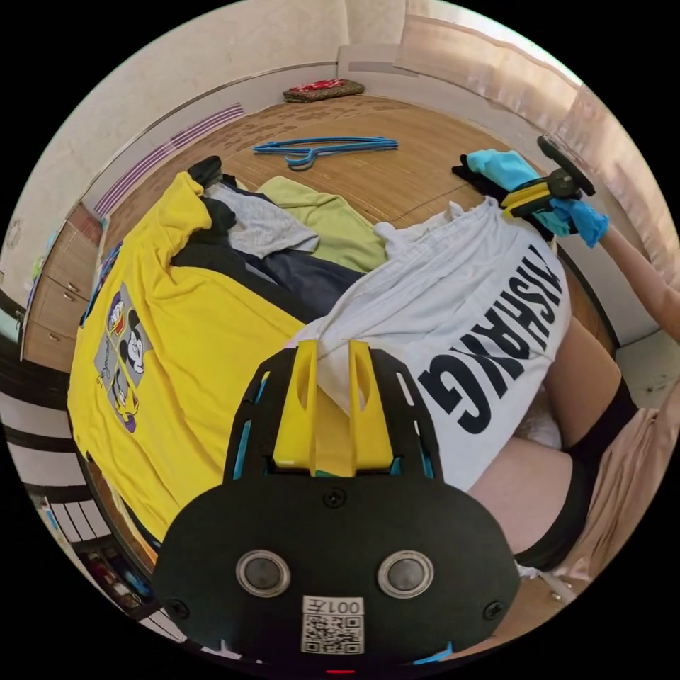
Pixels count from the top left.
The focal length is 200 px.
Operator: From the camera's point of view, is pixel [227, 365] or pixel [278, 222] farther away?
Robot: pixel [278, 222]
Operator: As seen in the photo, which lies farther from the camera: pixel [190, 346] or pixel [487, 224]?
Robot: pixel [487, 224]
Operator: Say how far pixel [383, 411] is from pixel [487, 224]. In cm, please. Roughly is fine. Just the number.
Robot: 39
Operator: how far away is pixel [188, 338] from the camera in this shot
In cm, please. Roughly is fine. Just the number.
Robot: 19
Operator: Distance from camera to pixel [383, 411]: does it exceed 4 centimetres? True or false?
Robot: true
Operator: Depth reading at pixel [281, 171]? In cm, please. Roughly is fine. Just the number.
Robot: 38
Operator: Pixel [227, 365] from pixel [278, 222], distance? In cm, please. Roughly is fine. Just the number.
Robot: 21
